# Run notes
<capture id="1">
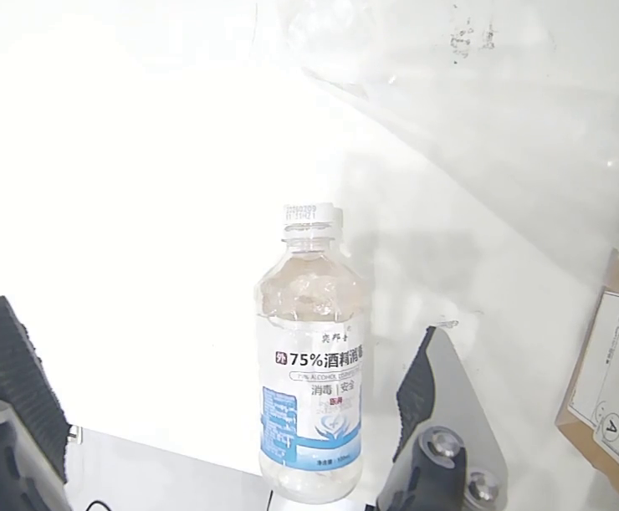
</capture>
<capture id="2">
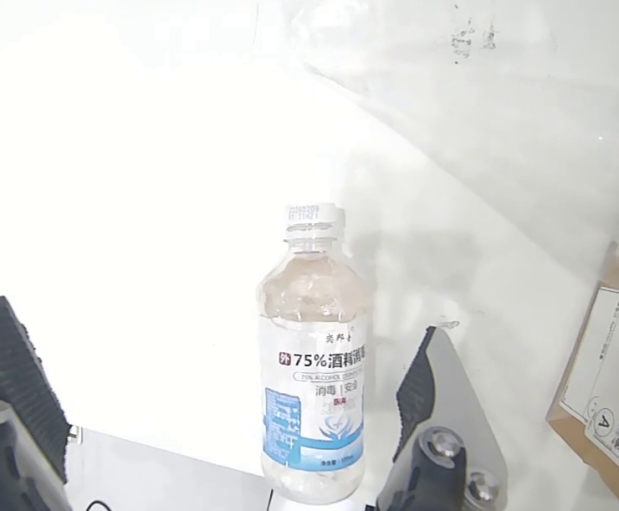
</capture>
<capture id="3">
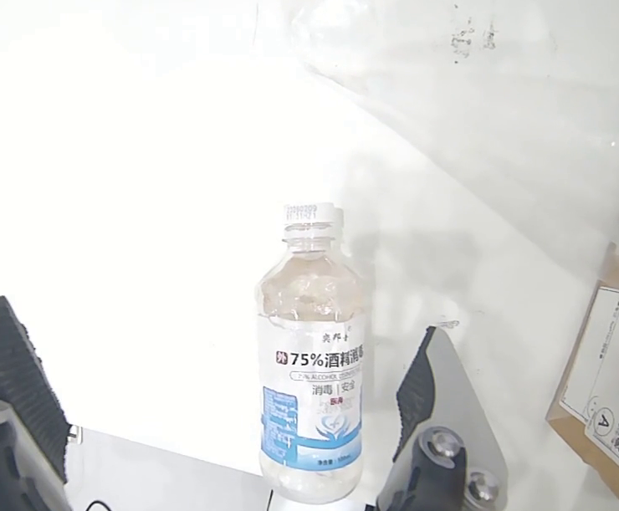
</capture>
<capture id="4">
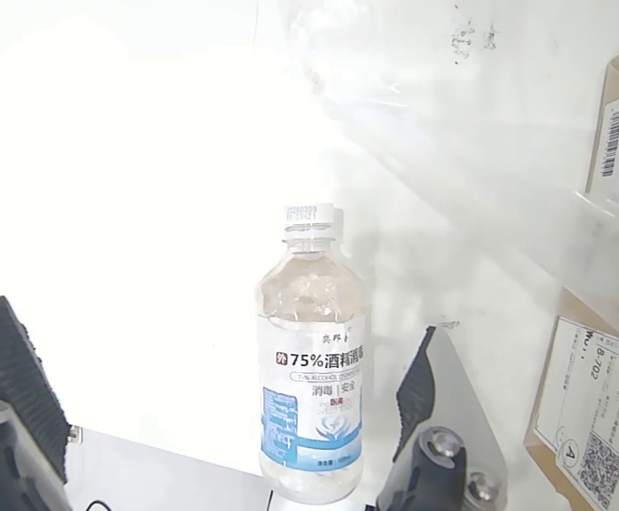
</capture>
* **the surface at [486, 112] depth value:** 26.2 cm
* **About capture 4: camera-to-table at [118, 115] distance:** 27.7 cm
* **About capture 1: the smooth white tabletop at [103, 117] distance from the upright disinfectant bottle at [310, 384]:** 23.5 cm
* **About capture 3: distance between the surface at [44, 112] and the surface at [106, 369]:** 20.7 cm
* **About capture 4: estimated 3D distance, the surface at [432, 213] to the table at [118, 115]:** 22.2 cm
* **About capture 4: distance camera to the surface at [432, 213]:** 27.0 cm
